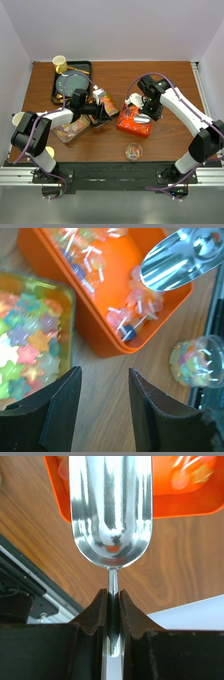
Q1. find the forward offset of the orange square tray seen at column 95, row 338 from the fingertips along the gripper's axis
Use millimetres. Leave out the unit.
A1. 60

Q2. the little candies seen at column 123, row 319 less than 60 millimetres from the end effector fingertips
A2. No.

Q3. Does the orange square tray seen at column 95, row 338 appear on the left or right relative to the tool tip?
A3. left

